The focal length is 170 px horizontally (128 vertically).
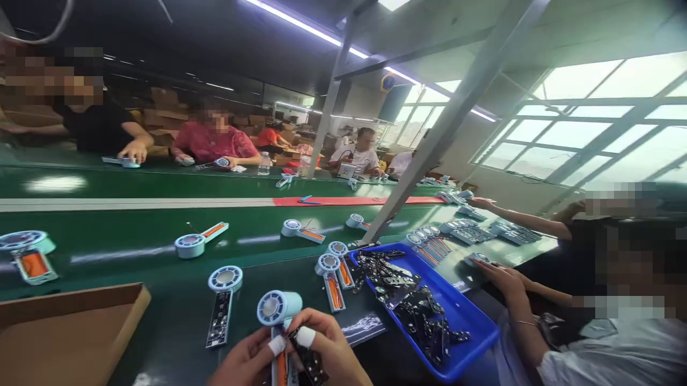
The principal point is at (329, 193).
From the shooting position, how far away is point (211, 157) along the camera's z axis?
1.087 meters

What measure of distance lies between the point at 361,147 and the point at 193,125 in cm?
124.9

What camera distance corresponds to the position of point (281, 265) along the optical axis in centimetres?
43.8

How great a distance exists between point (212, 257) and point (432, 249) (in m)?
0.723

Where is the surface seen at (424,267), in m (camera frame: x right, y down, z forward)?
(0.314, 0.326, 0.557)

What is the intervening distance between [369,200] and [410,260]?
20.07 inches

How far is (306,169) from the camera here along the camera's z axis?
3.771ft

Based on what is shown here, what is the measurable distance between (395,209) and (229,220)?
23.75 inches

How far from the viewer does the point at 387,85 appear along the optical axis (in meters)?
1.105

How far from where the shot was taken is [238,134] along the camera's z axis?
1068 mm

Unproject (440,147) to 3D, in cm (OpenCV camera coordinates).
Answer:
(25.9, -14.3, 39.2)

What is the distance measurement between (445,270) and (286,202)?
708 millimetres

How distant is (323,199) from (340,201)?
0.328ft

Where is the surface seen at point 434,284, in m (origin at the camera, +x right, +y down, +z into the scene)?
(0.315, 0.361, 0.504)

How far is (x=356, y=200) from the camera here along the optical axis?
3.227ft

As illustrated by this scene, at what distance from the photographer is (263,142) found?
9.813 feet

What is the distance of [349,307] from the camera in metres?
0.410

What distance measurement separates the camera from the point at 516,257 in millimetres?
894
